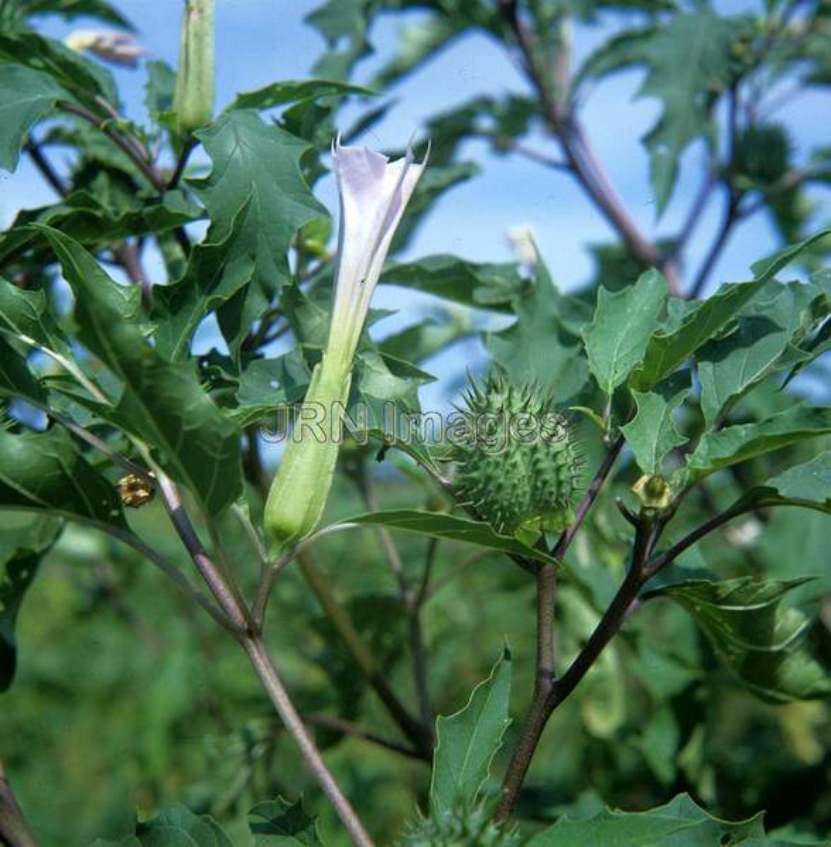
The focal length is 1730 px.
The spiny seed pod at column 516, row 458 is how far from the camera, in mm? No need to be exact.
The depth of the spiny seed pod at column 516, row 458 is 380 mm.

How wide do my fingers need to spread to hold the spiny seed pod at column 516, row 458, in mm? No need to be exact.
The width across the spiny seed pod at column 516, row 458 works out to 28 mm.

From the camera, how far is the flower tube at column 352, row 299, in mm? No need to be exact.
From where the picture was taken, the flower tube at column 352, row 299 is about 366 mm away.

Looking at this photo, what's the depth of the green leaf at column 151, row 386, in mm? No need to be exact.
The green leaf at column 151, row 386 is at a depth of 317 mm.

